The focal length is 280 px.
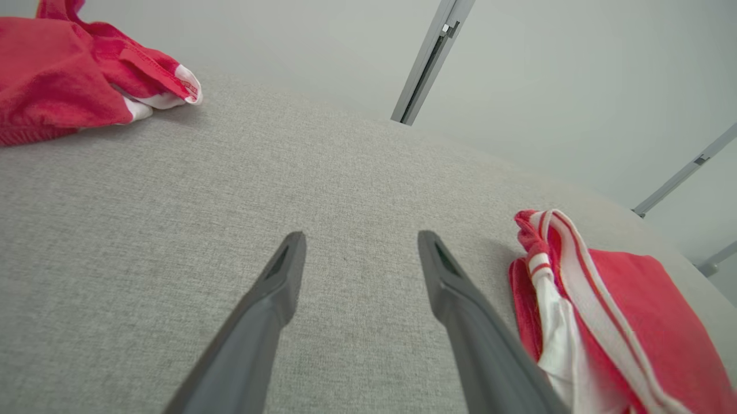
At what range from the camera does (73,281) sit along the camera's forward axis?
0.426 feet

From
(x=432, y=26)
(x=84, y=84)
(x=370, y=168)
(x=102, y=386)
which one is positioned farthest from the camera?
(x=432, y=26)

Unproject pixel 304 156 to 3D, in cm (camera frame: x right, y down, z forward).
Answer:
(-6.0, -5.9, 26.2)

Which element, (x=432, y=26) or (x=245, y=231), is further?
(x=432, y=26)

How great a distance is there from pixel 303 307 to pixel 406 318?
6.5 cm

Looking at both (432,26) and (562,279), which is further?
(432,26)

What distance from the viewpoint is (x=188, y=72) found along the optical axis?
22.0cm

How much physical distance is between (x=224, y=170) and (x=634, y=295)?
344 millimetres

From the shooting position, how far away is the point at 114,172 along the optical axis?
17.9cm

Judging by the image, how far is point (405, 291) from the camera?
0.192 meters

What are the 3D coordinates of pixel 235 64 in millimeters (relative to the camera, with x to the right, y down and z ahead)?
(-322, -376, 665)

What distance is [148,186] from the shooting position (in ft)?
0.591

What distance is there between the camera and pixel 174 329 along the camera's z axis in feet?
0.434

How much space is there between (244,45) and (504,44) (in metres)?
0.621

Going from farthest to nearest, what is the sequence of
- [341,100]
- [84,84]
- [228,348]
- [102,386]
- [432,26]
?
[341,100] > [432,26] > [84,84] > [102,386] > [228,348]

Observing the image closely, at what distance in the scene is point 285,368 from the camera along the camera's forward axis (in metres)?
0.139

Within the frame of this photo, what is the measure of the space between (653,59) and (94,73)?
1120mm

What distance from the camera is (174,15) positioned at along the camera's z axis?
1.944ft

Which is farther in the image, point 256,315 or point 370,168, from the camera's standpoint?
point 370,168

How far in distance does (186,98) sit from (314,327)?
204mm

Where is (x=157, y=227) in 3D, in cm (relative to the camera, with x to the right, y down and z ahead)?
(-12.5, 0.5, 16.2)

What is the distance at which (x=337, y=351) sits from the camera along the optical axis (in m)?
0.152

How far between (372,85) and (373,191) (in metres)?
0.561
